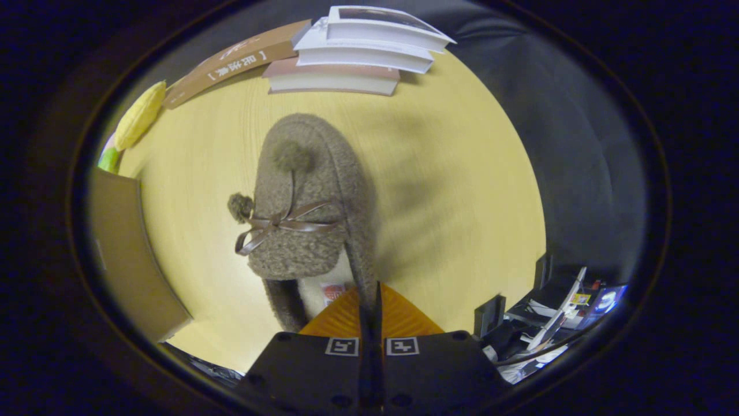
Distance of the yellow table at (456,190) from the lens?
21.4 centimetres
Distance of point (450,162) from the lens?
21.5 centimetres
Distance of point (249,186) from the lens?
16.8 centimetres
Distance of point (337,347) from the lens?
6.0 centimetres
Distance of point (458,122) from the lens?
22.2 centimetres
